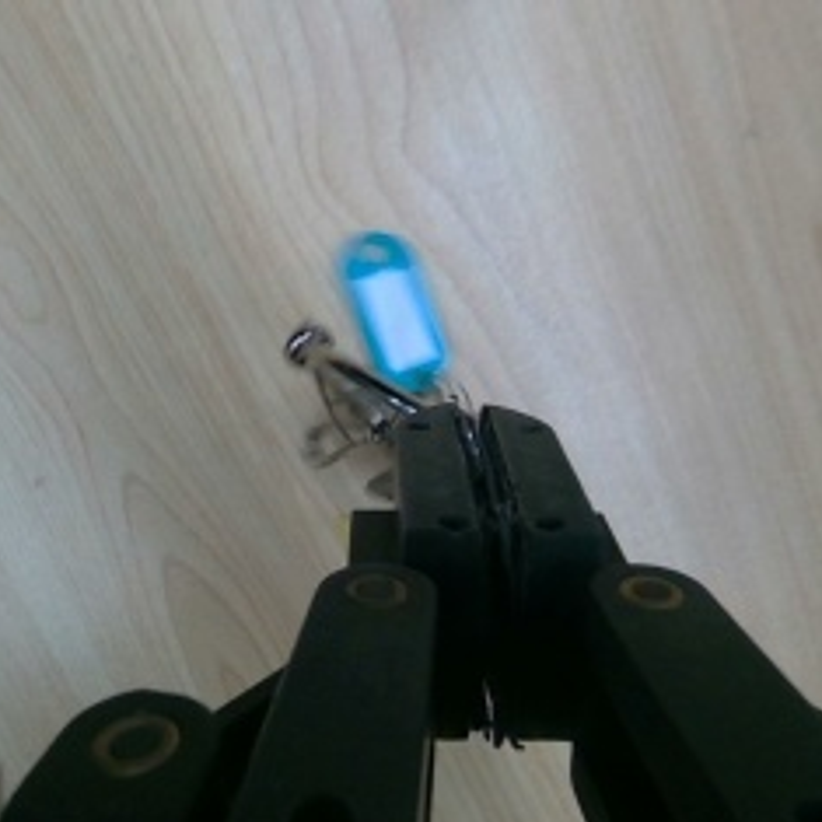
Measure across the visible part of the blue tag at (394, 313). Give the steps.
Physical size ≈ 2.3 cm
Edge pixels: (361, 326), (433, 299)
Size in pixels = √((433 - 361)² + (326 - 299)²) = 77 px
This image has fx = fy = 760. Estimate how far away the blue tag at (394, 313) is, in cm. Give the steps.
Distance = focal length · physical size / size in pixels = 760 · 2.3 / 77 = 22.7 cm
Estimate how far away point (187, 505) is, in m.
0.230
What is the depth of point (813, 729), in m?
0.053
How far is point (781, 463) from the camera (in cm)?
23.8
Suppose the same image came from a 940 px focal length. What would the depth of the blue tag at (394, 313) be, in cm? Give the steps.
Distance = focal length · physical size / size in pixels = 940 · 2.3 / 77 = 28.1 cm
